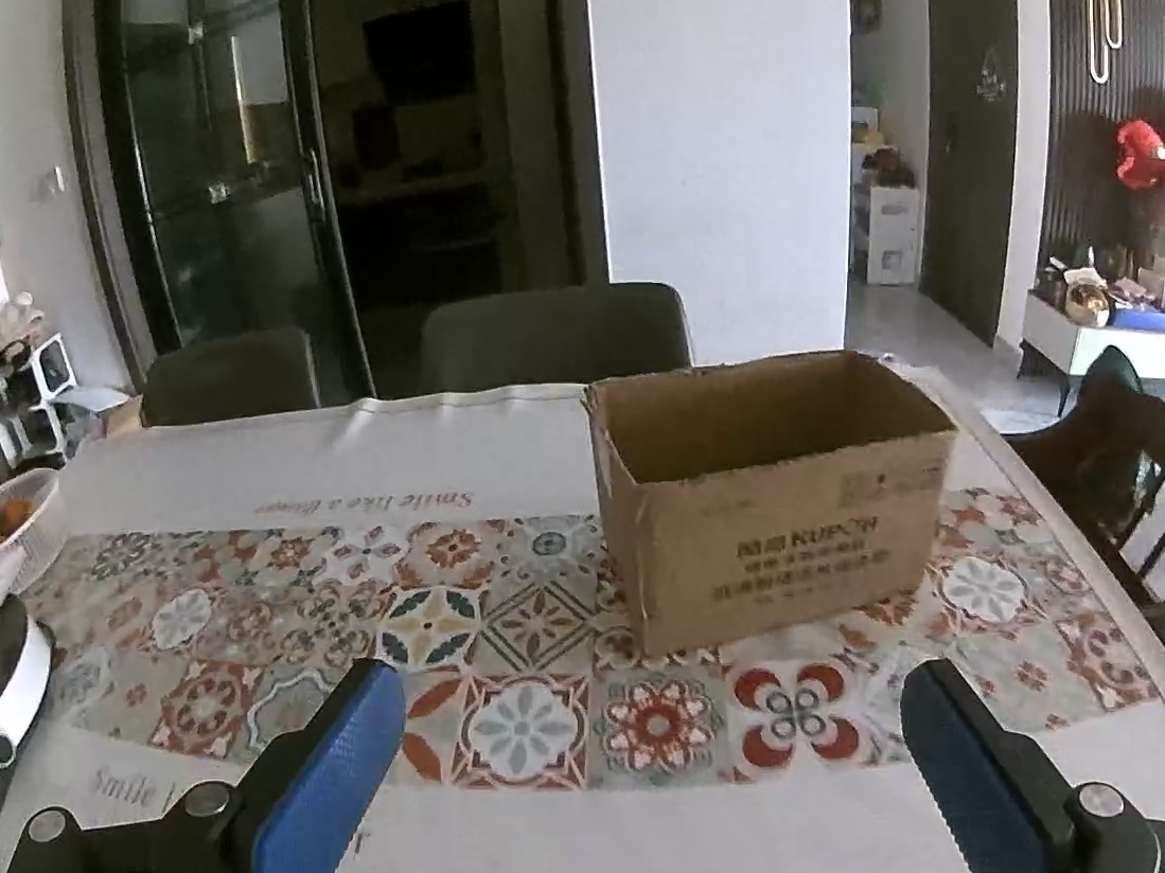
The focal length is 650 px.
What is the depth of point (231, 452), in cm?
76.7
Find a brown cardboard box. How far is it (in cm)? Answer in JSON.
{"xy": [769, 495], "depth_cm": 38.7}
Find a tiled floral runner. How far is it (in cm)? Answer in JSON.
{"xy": [210, 643], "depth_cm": 46.9}
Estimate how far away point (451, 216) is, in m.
1.652
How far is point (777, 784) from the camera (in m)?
0.359
